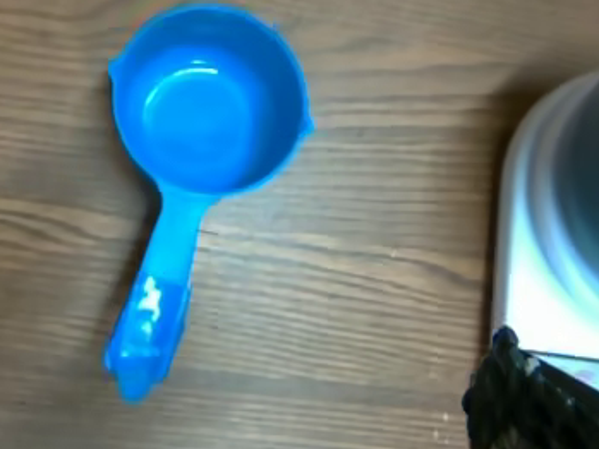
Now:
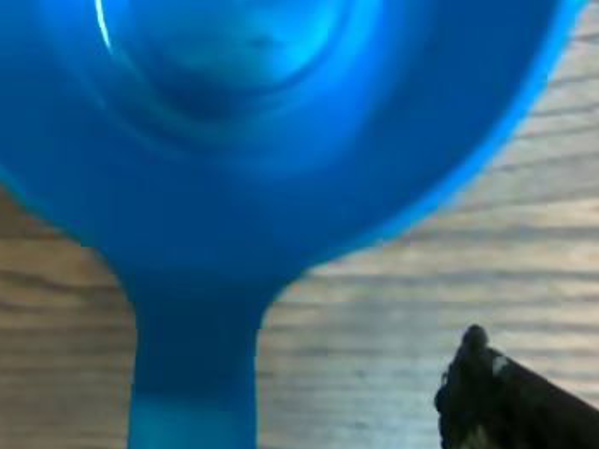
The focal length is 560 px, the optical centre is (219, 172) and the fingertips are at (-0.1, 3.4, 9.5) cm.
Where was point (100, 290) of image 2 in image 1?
[106, 239]
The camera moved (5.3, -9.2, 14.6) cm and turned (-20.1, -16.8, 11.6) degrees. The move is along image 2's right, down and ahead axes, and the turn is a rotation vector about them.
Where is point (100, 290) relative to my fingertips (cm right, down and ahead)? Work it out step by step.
In image 1: (106, 239)
Lens distortion: small
Corrected for the turn = (106, 239) rotated by (20.1, 16.8, -11.6) degrees = (267, 45)
Shift in y = 45 − 290 = -245 px
Pixels from centre = 45 − 172 = -127 px
Depth = (focal length × move down − pixels from centre × move ahead) / shift = (560 × (-9.2) − (-127) × 14.6) / (-245) = (-5152 − (-1854.2)) / (-245) = -3297.8 / (-245) = 13.5 cm
Right of the camera = (x − centre x) × depth / focal length = (100 − 219) × 13.5 / 560 = -2.9 cm
Down from the camera = (y − centre y) × depth / focal length = (290 − 172) × 13.5 / 560 = 2.8 cm
Offset = (right, down, depth) − fingertips = (-2.9, 2.8, 13.5) − (-0.1, 3.4, 9.5) = (-2.8, -0.6, 4.0) cm
Between the fingers? no
